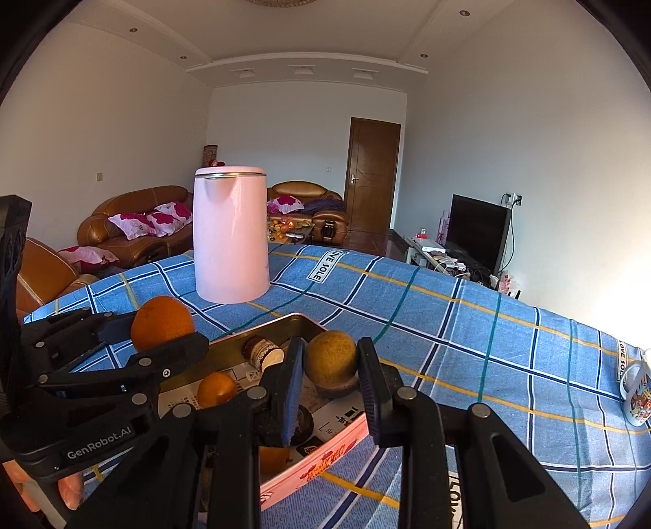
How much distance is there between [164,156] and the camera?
276.3 cm

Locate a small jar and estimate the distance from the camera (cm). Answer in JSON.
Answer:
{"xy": [263, 352], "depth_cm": 23.9}

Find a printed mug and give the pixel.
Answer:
(641,397)

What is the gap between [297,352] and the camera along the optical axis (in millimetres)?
106

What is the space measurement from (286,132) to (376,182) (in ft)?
5.942

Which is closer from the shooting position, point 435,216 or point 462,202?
point 462,202

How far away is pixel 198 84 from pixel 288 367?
4887 millimetres

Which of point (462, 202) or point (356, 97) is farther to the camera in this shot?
point (356, 97)

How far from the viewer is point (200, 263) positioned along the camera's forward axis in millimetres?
368

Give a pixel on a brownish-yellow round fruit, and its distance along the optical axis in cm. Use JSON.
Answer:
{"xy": [330, 358], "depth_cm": 10.5}

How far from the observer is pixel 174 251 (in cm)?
199.0

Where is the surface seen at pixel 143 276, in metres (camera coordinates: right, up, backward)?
(-0.342, 0.007, -0.368)

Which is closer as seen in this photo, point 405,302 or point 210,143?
point 405,302

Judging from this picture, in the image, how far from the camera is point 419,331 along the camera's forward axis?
338 millimetres

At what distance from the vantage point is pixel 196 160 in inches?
139.51

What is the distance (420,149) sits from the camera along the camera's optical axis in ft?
10.053

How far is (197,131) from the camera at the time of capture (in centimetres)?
332.7

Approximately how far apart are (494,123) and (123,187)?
392.0 cm

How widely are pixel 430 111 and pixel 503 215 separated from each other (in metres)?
2.288

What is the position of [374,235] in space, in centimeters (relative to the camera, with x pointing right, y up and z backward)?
(80.3, 78.8, -433.2)
